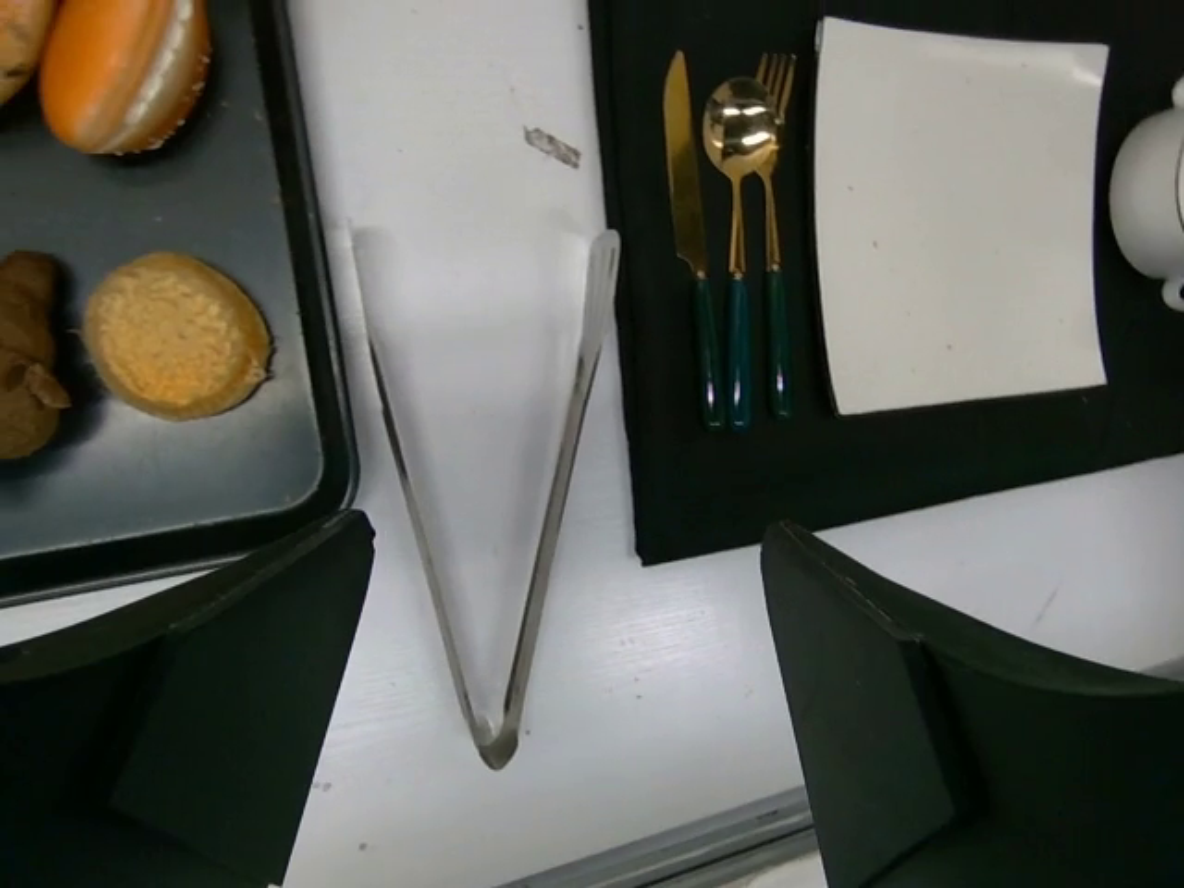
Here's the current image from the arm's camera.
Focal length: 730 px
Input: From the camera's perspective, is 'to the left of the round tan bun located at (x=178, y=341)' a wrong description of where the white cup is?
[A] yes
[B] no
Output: A
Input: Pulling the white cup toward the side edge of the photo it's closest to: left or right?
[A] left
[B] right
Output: B
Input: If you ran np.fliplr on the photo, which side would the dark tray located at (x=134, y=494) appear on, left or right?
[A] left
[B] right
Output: B
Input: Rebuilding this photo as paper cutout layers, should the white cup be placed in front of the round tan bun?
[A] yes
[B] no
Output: B
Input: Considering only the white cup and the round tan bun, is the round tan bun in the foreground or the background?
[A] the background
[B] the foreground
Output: B
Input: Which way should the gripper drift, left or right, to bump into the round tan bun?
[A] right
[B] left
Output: B
